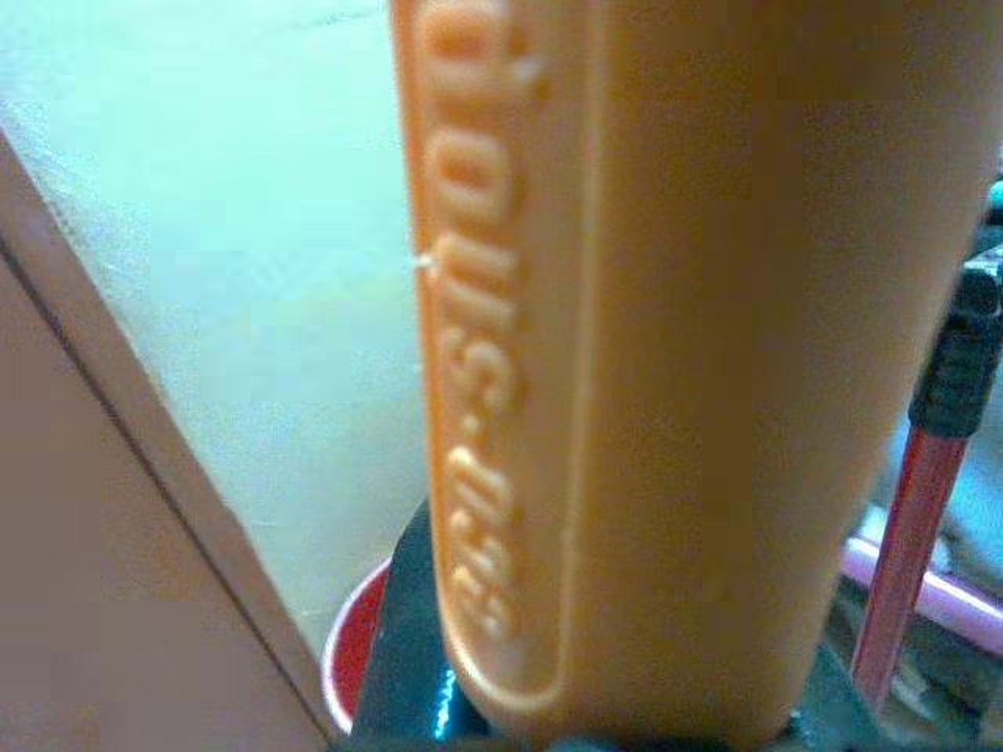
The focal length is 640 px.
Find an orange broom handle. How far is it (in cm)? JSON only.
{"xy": [626, 361], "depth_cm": 5.4}
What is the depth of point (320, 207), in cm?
52.4
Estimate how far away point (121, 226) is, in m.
0.44
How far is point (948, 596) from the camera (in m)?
0.51
